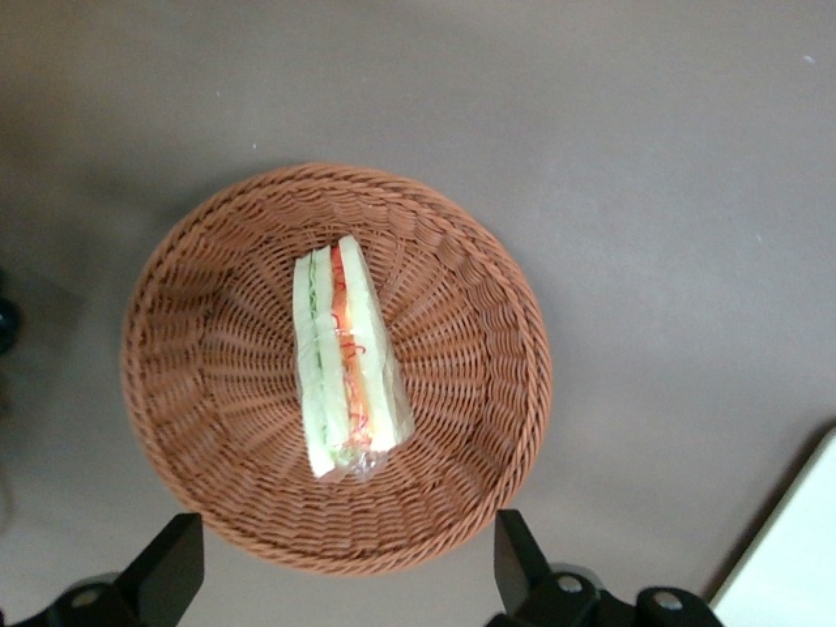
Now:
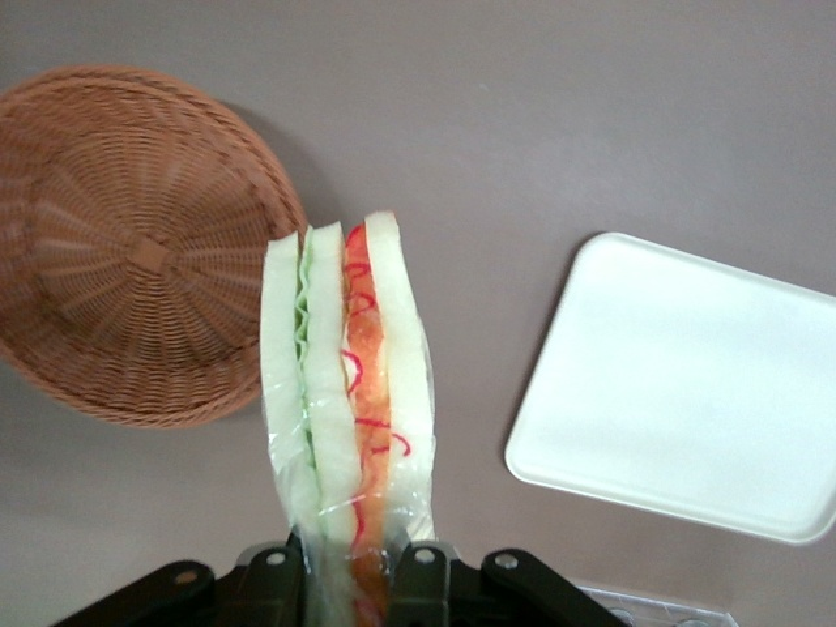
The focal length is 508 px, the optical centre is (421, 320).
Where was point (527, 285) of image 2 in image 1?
[757, 461]
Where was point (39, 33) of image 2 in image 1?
[276, 111]
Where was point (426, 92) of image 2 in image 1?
[695, 234]
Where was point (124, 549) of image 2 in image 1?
out of view
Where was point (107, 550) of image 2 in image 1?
out of view
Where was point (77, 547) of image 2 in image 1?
out of view
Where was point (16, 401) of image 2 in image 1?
[138, 499]
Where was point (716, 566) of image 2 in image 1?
out of view
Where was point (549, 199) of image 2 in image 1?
[807, 371]
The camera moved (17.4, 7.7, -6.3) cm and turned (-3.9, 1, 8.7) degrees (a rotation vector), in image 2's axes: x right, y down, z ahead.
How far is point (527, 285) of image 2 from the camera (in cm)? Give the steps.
In image 1: (757, 461)
Lens distortion: small
Without the rotation = (757, 461) rotated by (3.9, -1, -8.7) degrees = (755, 373)
Disparity in x = 755 - 527 = 228 px
Pixels from centre = 755 - 421 = 334 px
Depth = (focal length * move right - pixels from centre * move ahead) / disparity = (508 * 17.4 - 334 * (-6.3)) / 228 = (8839.2 - (-2104.2)) / 228 = 10943.4 / 228 = 48.0 cm
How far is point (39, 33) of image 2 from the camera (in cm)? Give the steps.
In image 1: (276, 111)
Lens distortion: small
Without the rotation = (276, 111) rotated by (3.9, -1, -8.7) degrees = (228, 94)
Disparity in x = 228 - 39 = 189 px
Pixels from centre = 228 - 421 = -193 px
Depth = (focal length * move right - pixels from centre * move ahead) / disparity = (508 * 17.4 - (-193) * (-6.3)) / 189 = (8839.2 - 1215.9) / 189 = 7623.3 / 189 = 40.3 cm
